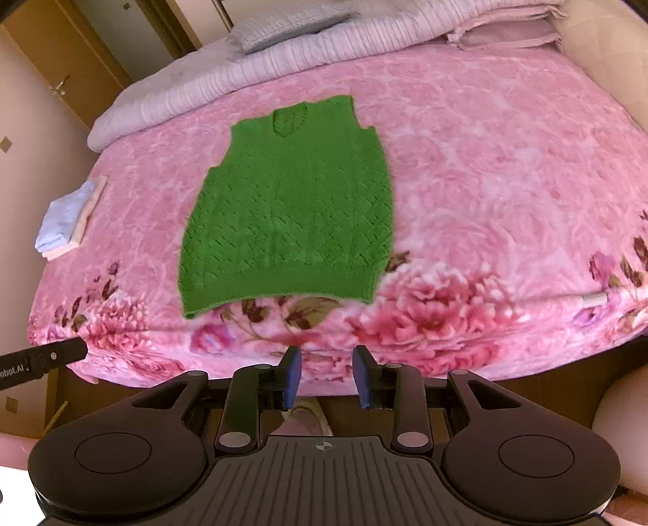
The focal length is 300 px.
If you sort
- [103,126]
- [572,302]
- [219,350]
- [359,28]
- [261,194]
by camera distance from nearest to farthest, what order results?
[572,302], [219,350], [261,194], [359,28], [103,126]

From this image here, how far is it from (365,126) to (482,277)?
41.1 cm

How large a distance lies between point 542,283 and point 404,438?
1.345 feet

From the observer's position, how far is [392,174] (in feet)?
1.635

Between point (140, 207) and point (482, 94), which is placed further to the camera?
point (140, 207)

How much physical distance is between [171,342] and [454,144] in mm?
638

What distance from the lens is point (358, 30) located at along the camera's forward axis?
65.4cm

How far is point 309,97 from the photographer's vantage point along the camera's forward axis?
0.702m

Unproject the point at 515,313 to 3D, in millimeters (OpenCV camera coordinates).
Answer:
(270, 42, 342)

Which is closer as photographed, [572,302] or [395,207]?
[572,302]

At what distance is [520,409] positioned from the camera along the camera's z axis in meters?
0.060

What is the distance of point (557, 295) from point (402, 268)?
0.777 feet

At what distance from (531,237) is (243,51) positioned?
971 mm

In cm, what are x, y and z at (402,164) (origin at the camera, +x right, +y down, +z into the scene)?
(15.7, -21.3, 50.3)

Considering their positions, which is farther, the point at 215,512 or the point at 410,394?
the point at 410,394

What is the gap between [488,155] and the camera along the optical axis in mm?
453

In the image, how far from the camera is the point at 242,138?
2.212ft

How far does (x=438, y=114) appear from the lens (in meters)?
0.540

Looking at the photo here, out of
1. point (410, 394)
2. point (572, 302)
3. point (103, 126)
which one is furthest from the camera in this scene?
point (103, 126)

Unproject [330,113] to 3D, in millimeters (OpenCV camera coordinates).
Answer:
(34, -389, 620)

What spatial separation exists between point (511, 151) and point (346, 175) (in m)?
0.327

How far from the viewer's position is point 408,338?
38.4cm

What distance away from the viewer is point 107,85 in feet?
4.715
